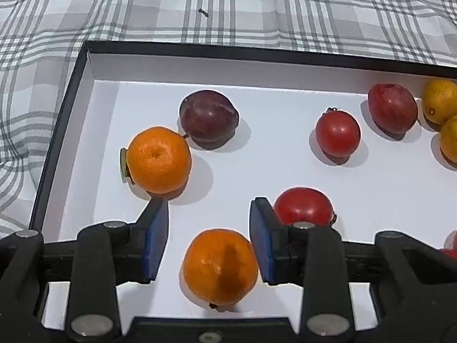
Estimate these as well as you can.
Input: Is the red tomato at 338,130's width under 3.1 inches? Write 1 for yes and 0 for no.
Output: 1
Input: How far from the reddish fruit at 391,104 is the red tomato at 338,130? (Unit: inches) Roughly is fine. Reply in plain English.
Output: 2 inches
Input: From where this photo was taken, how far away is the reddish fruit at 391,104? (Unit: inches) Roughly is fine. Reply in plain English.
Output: 11 inches, roughly.
